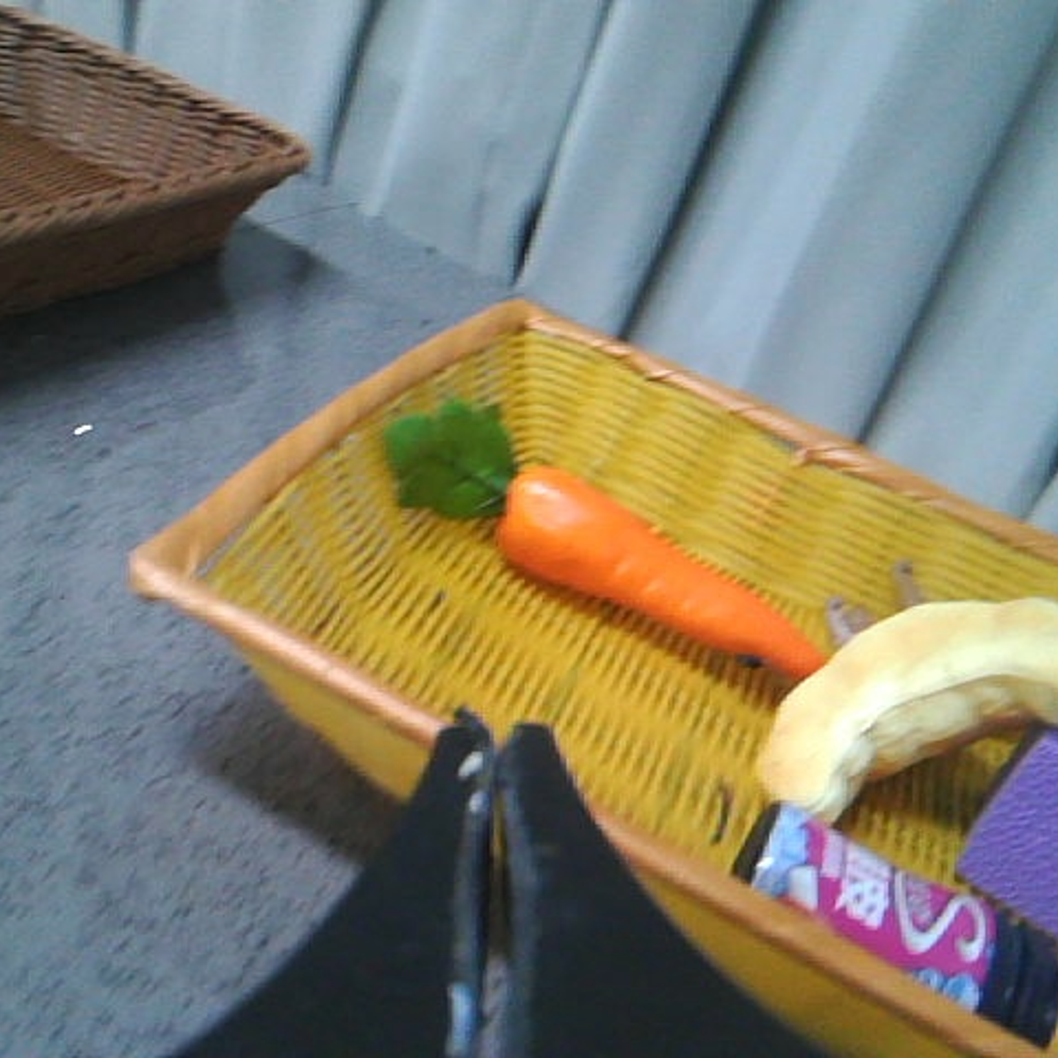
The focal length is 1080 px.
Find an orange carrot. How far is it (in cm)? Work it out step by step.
Location: (565, 530)
Edge pixels: (508, 503), (823, 660)
Apparent size = sqrt((823 - 508)^2 + (660 - 503)^2) = 352 px
Actual size: about 13.2 cm
Depth = focal length * actual size / apparent size = 1080 * 13.2 / 352 = 40.5 cm
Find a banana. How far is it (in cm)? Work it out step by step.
Location: (937, 677)
Edge pixels: (903, 609), (954, 746)
Apparent size = sqrt((954 - 903)^2 + (746 - 609)^2) = 146 px
Actual size: about 5.1 cm
Depth = focal length * actual size / apparent size = 1080 * 5.1 / 146 = 37.7 cm
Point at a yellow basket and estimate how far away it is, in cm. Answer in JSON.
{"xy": [380, 616], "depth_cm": 37.5}
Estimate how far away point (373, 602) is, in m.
0.377
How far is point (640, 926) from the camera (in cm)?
7.5
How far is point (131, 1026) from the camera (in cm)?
24.7
